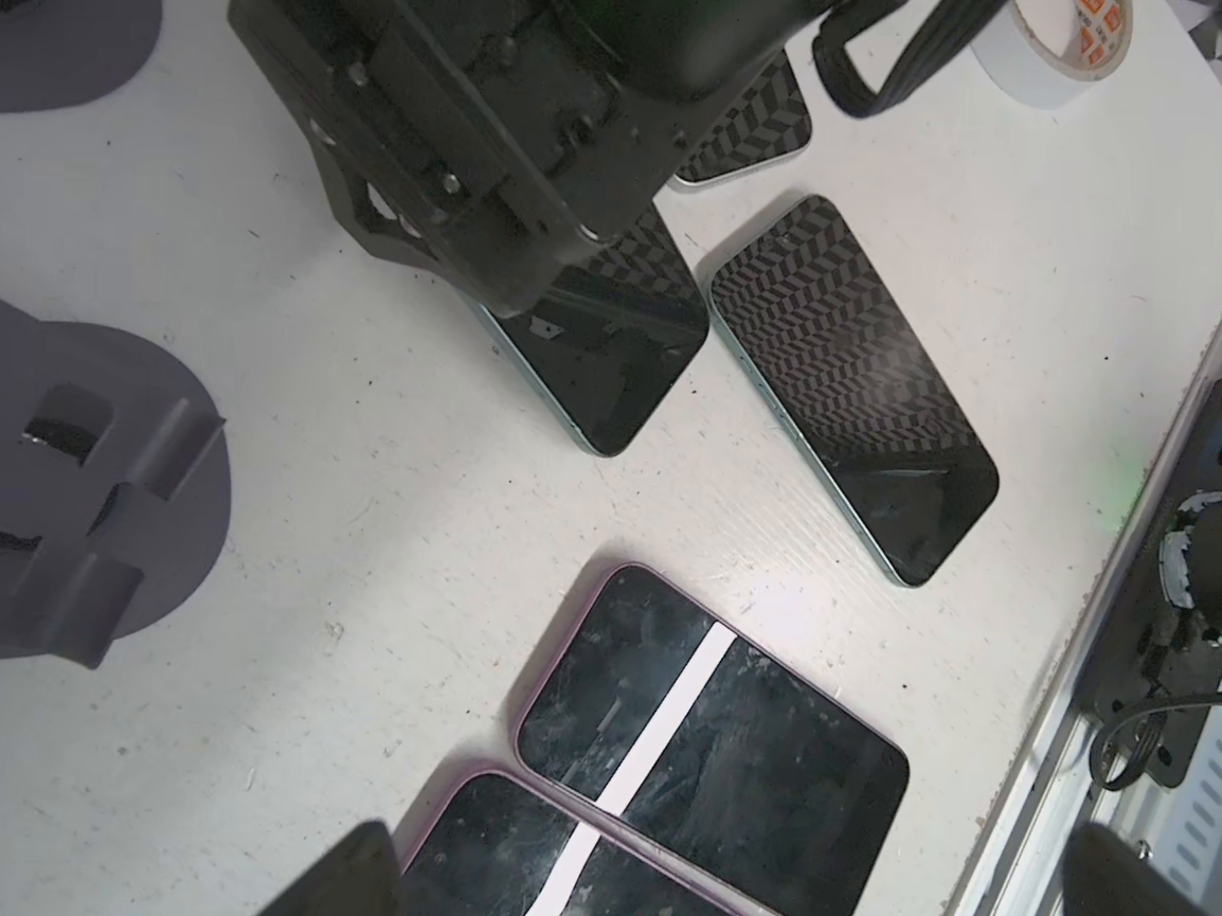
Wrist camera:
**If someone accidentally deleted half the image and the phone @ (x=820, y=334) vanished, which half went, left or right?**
right

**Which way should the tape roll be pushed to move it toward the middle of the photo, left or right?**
left

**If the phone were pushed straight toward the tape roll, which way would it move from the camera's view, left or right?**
right

